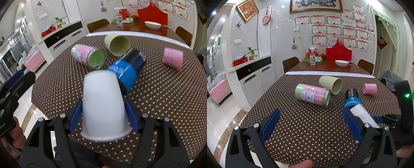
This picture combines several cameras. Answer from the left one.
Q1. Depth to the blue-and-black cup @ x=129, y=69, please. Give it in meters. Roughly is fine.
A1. 0.15 m

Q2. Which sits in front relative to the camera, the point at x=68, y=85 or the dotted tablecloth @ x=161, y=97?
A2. the dotted tablecloth @ x=161, y=97

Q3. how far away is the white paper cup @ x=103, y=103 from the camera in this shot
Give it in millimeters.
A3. 87 mm

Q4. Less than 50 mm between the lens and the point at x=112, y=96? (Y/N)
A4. N

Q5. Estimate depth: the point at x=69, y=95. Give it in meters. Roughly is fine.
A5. 0.21 m

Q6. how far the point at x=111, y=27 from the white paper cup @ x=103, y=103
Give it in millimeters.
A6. 773 mm

